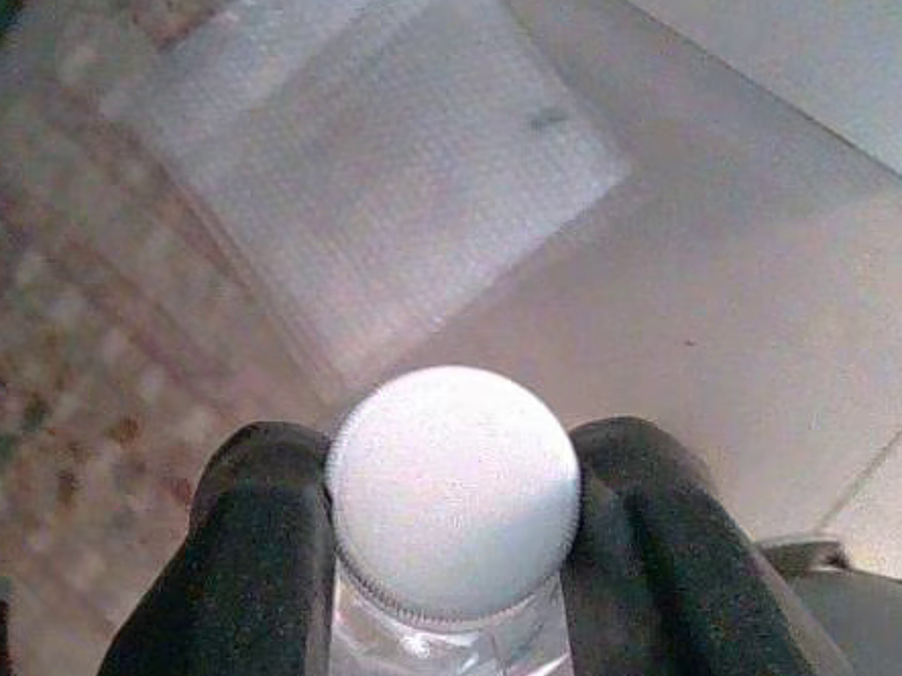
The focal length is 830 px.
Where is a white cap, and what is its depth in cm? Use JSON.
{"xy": [457, 491], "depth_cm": 8.7}
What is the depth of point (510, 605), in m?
0.083
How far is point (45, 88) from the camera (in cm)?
70.4
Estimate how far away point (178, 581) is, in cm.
6.7
